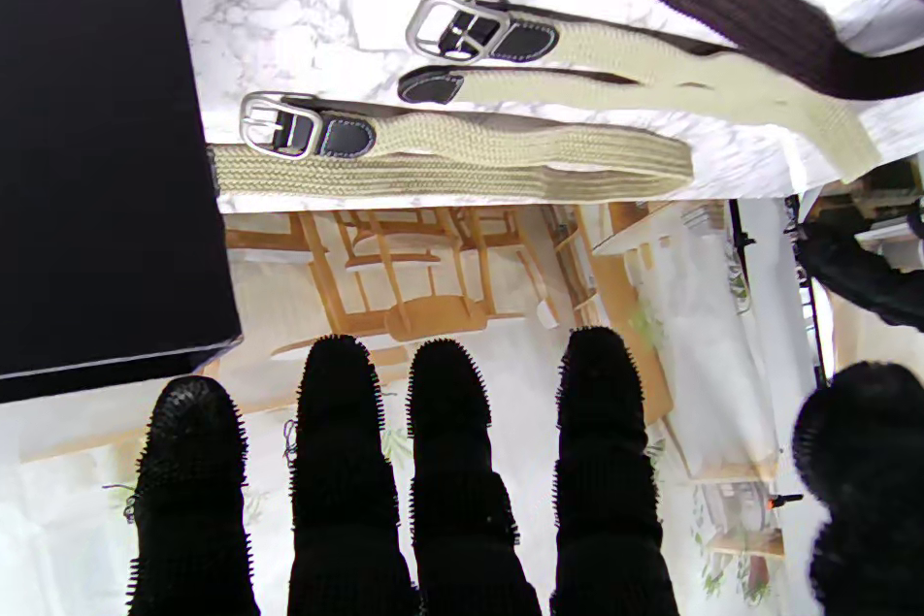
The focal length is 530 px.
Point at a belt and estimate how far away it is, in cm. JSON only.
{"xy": [723, 86], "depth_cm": 37.9}
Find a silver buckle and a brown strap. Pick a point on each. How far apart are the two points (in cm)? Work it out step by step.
Silver buckle: at (271, 115), depth ≈ 30.2 cm
Brown strap: at (779, 28), depth ≈ 30.7 cm
Offset in the image plane ≈ 30.0 cm
Depth offset = 30.7 - 30.2 = 0.5 cm
Distance = sqrt(offset in the image plane^2 + depth offset^2) = sqrt(30.0^2 + 0.5^2) = 30.0 cm
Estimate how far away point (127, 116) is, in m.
0.138
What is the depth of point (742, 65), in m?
0.353
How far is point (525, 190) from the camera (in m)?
0.476
